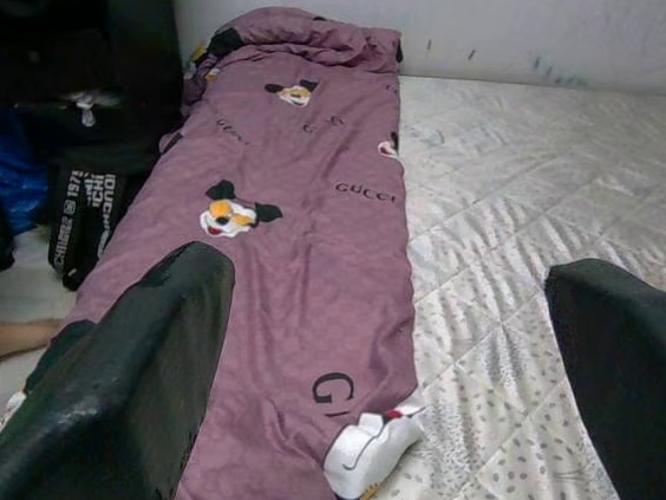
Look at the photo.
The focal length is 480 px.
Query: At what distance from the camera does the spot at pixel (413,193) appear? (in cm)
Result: 83.6
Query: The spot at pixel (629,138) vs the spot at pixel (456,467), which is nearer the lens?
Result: spot at pixel (456,467)
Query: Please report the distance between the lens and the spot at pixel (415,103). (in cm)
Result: 116.1
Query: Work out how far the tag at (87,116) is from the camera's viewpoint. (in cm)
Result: 107.4
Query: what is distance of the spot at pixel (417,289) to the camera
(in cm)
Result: 64.9
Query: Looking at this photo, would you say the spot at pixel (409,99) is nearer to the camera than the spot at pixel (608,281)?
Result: No.
